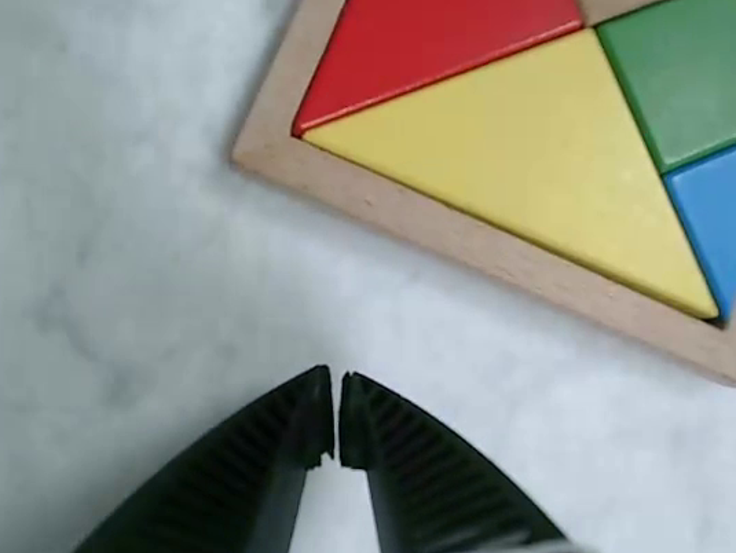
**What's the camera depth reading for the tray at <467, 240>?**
Roughly 14.2 centimetres.

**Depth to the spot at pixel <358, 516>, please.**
I'd estimate 14.9 centimetres.

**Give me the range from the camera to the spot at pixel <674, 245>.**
14.5 centimetres, roughly.

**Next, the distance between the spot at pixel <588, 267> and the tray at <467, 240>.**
Just about 2.9 centimetres.

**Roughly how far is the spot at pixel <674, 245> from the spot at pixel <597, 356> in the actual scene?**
Close to 3.1 centimetres.

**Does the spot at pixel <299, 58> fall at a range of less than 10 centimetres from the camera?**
No.

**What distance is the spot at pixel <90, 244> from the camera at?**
Maybe 14.3 centimetres.

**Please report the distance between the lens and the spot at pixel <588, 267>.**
I'd say 14.5 centimetres.

